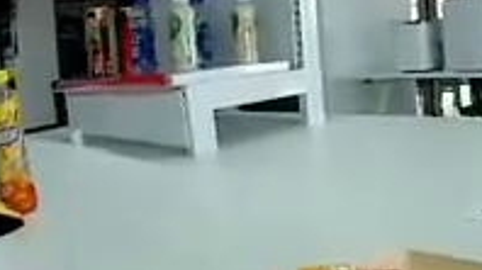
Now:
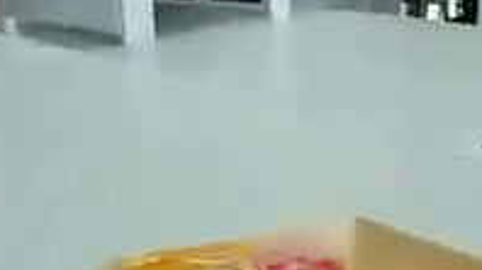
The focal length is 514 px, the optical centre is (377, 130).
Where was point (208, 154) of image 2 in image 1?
[297, 230]
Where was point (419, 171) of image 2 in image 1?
[440, 229]
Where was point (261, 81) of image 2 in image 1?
[318, 179]
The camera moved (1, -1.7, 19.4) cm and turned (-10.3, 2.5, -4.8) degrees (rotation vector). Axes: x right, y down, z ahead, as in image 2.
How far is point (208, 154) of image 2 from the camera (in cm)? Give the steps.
In image 1: (297, 230)
Lens distortion: too large to triangulate
Depth by eye ≈ 37.3 cm
